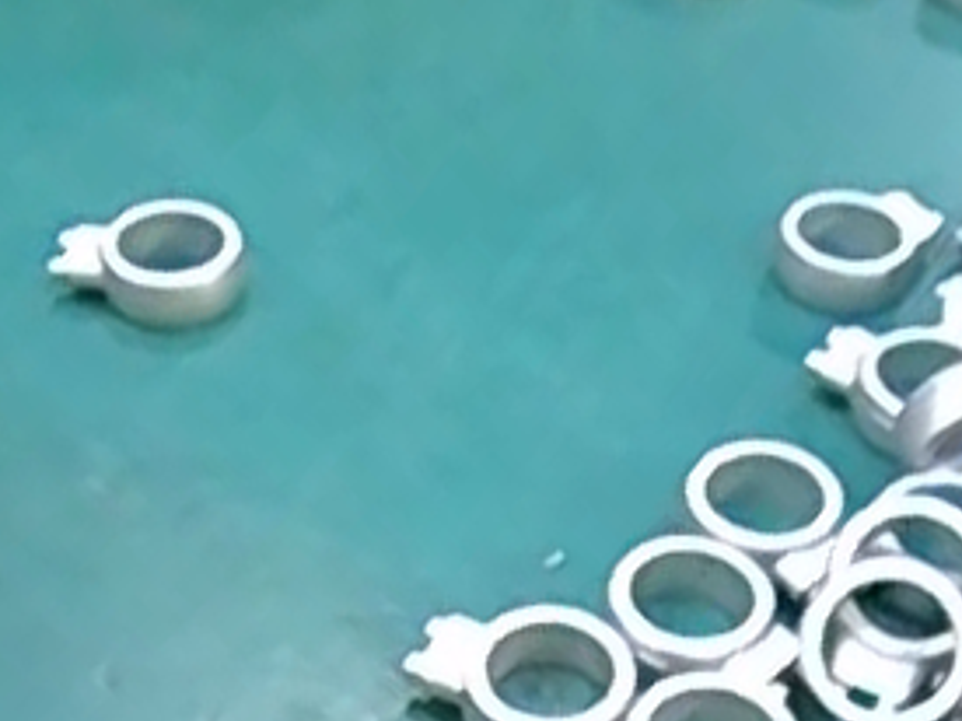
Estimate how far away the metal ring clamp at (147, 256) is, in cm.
38.4
